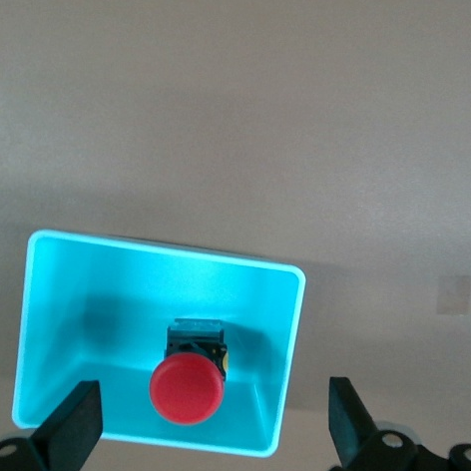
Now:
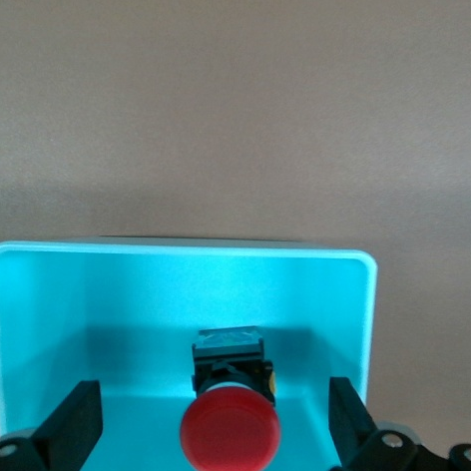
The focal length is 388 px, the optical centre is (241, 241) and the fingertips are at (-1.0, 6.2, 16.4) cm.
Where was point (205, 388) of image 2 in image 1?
[172, 354]
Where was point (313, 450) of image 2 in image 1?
[253, 421]
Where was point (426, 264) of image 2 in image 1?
[361, 287]
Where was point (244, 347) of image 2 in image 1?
[208, 333]
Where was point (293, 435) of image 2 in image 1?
[239, 408]
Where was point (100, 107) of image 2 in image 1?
[120, 135]
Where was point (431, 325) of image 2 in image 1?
[360, 337]
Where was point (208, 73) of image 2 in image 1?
[206, 120]
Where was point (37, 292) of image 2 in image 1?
[56, 270]
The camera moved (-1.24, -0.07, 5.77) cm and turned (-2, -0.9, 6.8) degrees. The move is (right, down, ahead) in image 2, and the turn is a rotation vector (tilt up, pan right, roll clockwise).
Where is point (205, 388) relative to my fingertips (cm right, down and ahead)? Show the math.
In image 1: (172, 354)
Lens distortion: small
Without the rotation = (172, 354) rotated by (2, 0.9, -6.8) degrees = (192, 346)
Shift in y = 346 − 388 = -42 px
Pixels from centre = 346 − 241 = 105 px
Depth = (focal length × move down − pixels from centre × move ahead) ÷ shift = (388 × (-0.07) − 105 × 5.77) ÷ (-42) = (-27.16 − 605.85) ÷ (-42) = -633.01 ÷ (-42) = 15.1 cm
Right of the camera = (x − centre x) × depth ÷ focal length = (205 − 241) × 15.1 ÷ 388 = -1.4 cm
Down from the camera = (y − centre y) × depth ÷ focal length = (388 − 241) × 15.1 ÷ 388 = 5.7 cm
From the fingertips = (right, down, depth) − fingertips = (-1.4, 5.7, 15.1) − (-1.0, 6.2, 16.4) = (-0.4, -0.5, -1.3) cm
Between the fingers? yes
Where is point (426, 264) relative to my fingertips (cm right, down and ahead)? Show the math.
In image 1: (361, 287)
Lens distortion: small
Without the rotation = (361, 287) rotated by (2, 0.9, -6.8) degrees = (371, 259)
Shift in x = 371 − 426 = -55 px
Pixels from centre = 371 − 241 = 130 px
Depth = (focal length × move right − pixels from centre × move ahead) ÷ shift = (388 × (-1.24) − 130 × 5.77) ÷ (-55) = (-481.12 − 750.1) ÷ (-55) = -1231.22 ÷ (-55) = 22.4 cm
Right of the camera = (x − centre x) × depth ÷ focal length = (426 − 241) × 22.4 ÷ 388 = 10.7 cm
Down from the camera = (y − centre y) × depth ÷ focal length = (264 − 241) × 22.4 ÷ 388 = 1.3 cm
From the fingertips = (right, down, depth) − fingertips = (10.7, 1.3, 22.4) − (-1.0, 6.2, 16.4) = (11.7, -4.9, 6.0) cm
Between the fingers? no
